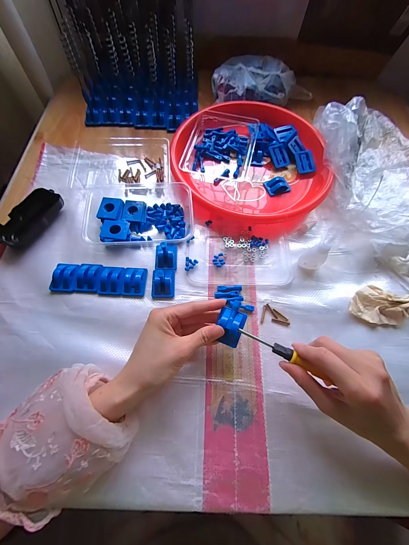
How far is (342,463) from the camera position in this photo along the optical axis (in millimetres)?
268

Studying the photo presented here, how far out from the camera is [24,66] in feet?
1.600

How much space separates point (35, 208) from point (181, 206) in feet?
0.804

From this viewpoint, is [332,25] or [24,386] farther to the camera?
[332,25]

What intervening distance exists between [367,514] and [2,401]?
1.457 ft

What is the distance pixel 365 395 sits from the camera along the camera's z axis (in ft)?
0.641

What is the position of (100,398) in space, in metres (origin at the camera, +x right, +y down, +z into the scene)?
(-0.106, 0.128, 0.230)

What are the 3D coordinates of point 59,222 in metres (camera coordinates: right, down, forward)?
(-0.246, -0.085, 0.385)

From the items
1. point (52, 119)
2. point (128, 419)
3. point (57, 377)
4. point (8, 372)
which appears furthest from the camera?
point (52, 119)

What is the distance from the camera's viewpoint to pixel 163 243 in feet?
1.082

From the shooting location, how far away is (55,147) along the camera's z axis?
17.64 inches

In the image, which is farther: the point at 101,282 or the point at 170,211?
the point at 170,211

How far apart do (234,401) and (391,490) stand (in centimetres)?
19.2

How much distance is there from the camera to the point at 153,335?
0.256 m

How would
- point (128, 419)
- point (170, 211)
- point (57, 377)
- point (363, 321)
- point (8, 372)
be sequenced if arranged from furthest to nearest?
point (170, 211) → point (363, 321) → point (8, 372) → point (128, 419) → point (57, 377)

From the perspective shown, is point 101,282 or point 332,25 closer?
point 101,282

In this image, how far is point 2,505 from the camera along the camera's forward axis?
19.4 centimetres

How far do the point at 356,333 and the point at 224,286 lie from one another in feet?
0.661

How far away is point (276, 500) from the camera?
25.0 centimetres

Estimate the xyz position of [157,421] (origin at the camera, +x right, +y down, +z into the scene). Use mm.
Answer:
(-57, 181, 275)

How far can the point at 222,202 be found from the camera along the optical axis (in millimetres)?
425

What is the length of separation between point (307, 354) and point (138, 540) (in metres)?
0.416

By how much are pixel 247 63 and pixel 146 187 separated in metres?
0.380
